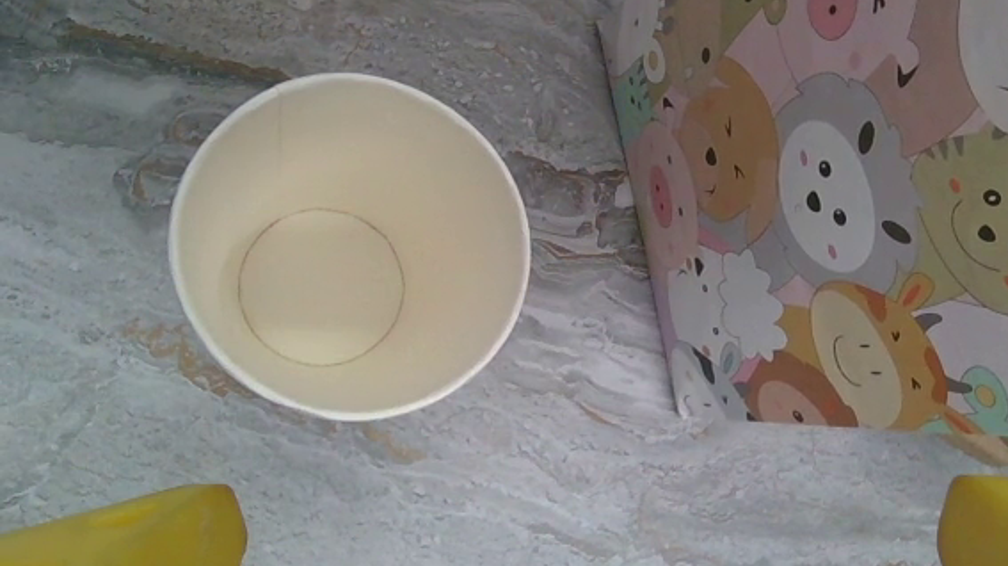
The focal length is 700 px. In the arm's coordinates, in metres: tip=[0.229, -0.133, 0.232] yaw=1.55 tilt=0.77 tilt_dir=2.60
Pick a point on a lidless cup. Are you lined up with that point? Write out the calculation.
Lidless cup: pixel (352, 267)
Where the gripper would land if it went straight down: (354, 438)
Error right in the image ≈ -0.008 m
Error up in the image ≈ 0.067 m
Image right, in the arm's axes = (cos(yaw), sin(yaw)) = (cos(1.55), sin(1.55)) = (0.021, 1.000)
Image up, in the arm's axes = (-sin(yaw), cos(yaw)) = (-1.000, 0.021)
Move = error right × image right + error up × image up = -0.008 × (0.021, 1.000) + 0.067 × (-1.000, 0.021) = (-0.067, -0.007) m
New position = tip + move = (0.229, -0.133) + (-0.067, -0.007) = (0.162, -0.140) m
Length of the move = √((-0.067)² + (-0.007)²) = 0.067 m
Lined up (within 0.02 m)? 0.067 ≥ 0.02, so no
